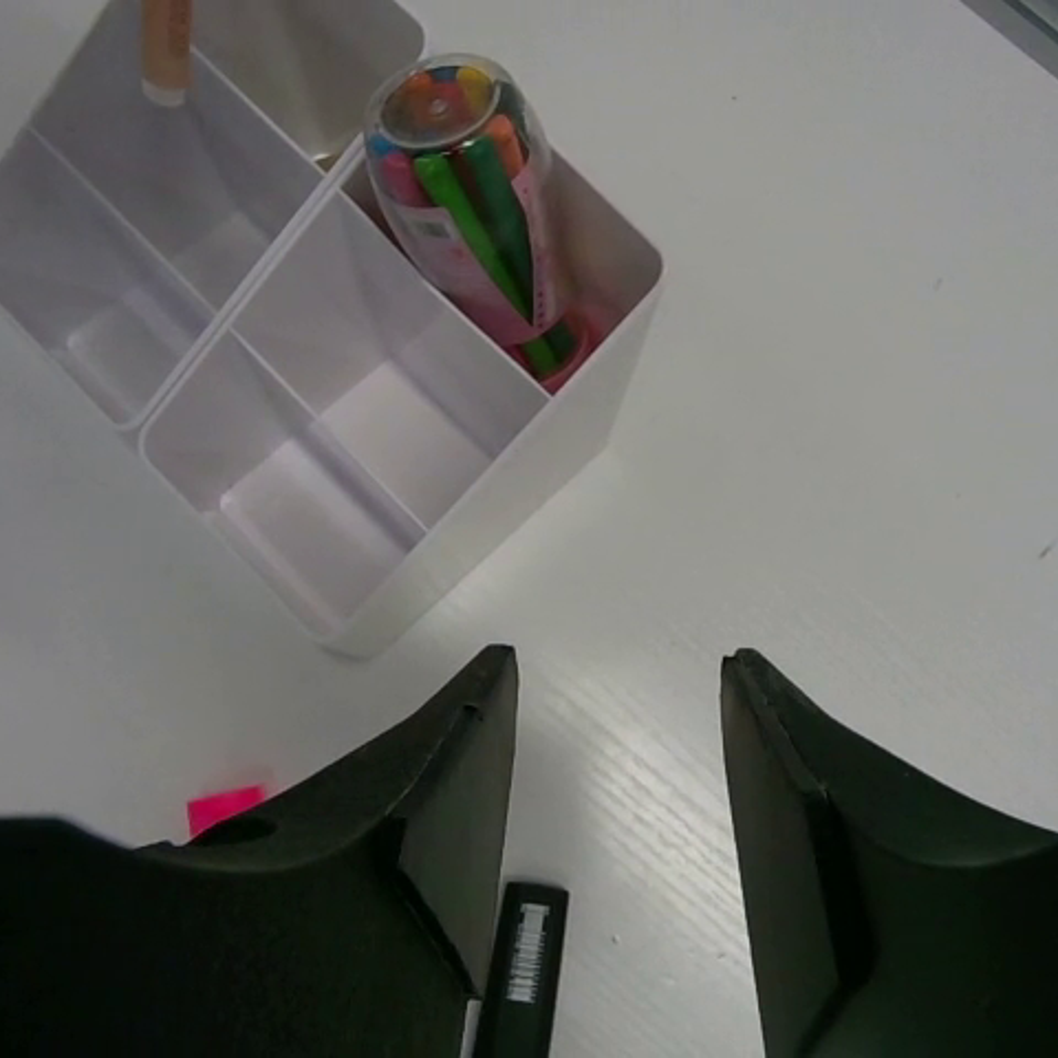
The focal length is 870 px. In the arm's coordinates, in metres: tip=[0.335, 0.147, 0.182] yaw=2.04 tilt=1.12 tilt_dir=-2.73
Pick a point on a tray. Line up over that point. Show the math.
Tray: at (503, 470)
Where the gripper would land: (569, 725)
Gap right in the picture ≈ -0.024 m
Gap up in the picture ≈ 0.072 m
Picture right, in the arm's axes = (cos(yaw), sin(yaw)) = (cos(2.04), sin(2.04)) = (-0.452, 0.892)
Picture up, in the arm's axes = (-sin(yaw), cos(yaw)) = (-0.892, -0.452)
Move = gap right * picture right + gap up * picture up = -0.024 * (-0.452, 0.892) + 0.072 * (-0.892, -0.452) = (-0.053, -0.054) m
Goal = tip + move = (0.335, 0.147) + (-0.053, -0.054) = (0.282, 0.093) m
Distance to move = sqrt((-0.053)^2 + (-0.054)^2) = 0.076 m
Lined up before the move (within 0.02 m)? 0.076 >= 0.02, so no
